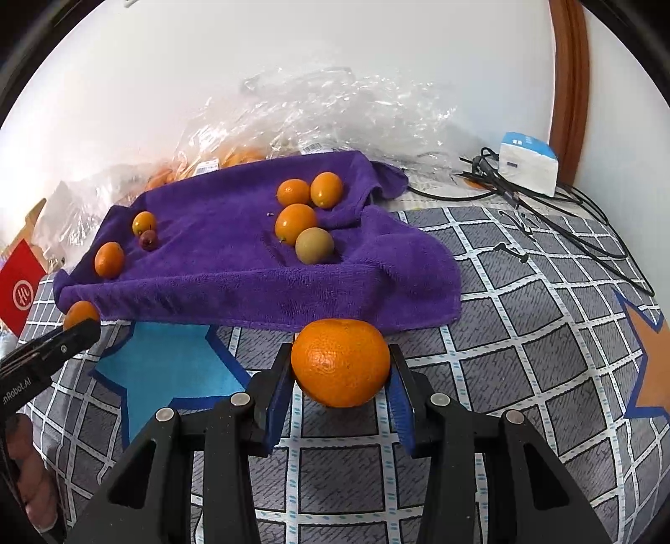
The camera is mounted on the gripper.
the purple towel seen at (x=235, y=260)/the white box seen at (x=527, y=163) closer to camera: the purple towel
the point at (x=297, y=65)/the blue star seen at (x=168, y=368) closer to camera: the blue star seen at (x=168, y=368)
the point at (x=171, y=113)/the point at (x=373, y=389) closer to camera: the point at (x=373, y=389)
